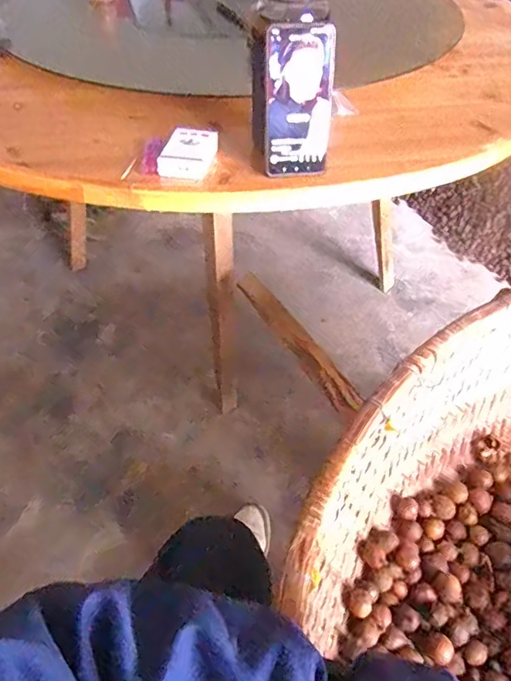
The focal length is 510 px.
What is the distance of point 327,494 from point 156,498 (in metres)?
0.744

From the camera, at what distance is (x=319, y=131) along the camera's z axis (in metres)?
0.631

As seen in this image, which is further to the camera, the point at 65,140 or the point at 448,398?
the point at 65,140

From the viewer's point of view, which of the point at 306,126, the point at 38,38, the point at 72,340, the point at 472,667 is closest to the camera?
the point at 472,667

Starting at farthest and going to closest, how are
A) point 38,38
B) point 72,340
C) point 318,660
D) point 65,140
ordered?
point 72,340 > point 38,38 > point 65,140 > point 318,660

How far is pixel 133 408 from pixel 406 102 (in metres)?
0.870

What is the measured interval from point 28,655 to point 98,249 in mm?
1480

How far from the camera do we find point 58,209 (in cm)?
178.0

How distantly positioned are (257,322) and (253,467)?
33.5 cm

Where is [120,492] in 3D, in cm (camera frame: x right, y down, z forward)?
(-29.0, 32.5, 109.8)

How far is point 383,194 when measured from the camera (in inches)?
26.30

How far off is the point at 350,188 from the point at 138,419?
30.75 inches

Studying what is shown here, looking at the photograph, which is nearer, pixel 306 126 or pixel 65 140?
pixel 306 126

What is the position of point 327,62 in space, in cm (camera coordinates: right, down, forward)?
(8.2, -31.7, 58.5)

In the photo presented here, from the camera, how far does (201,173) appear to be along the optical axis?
66.0 centimetres

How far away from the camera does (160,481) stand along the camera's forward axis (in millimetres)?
1126

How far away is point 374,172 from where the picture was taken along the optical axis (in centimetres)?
66.2

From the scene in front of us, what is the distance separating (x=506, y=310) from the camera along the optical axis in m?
0.613

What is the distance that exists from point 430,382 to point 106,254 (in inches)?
49.53

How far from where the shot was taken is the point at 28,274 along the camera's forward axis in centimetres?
154.8

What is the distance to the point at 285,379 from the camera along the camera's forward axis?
3.999ft

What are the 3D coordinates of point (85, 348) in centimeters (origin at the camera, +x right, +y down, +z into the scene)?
(-45.3, 2.2, 136.7)

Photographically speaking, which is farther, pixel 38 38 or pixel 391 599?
pixel 38 38
